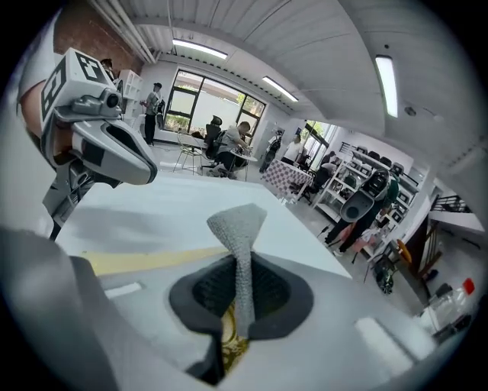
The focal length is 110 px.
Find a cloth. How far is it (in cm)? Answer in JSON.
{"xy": [280, 174], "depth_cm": 235.6}
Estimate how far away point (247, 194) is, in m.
0.432
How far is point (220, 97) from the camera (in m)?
3.560
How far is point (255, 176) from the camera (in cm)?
351.9
